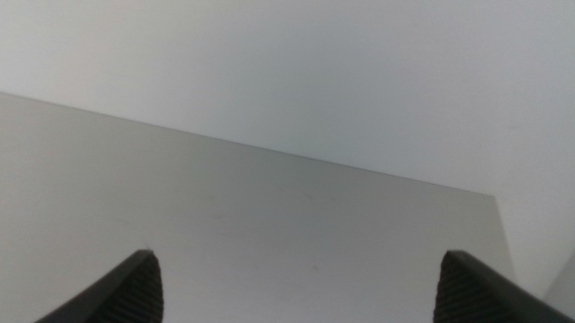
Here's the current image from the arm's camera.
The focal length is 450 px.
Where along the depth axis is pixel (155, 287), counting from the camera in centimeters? 11.3 cm
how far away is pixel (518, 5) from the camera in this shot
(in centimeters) 54.8 cm
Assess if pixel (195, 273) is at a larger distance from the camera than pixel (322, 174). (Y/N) N
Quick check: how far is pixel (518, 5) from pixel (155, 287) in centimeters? 57.3 cm
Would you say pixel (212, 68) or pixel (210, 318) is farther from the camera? pixel (212, 68)
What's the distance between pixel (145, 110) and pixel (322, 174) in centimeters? 29.2 cm
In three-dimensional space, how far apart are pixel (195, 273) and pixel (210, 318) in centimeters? 6.1 cm
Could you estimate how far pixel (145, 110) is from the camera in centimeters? 70.6 cm
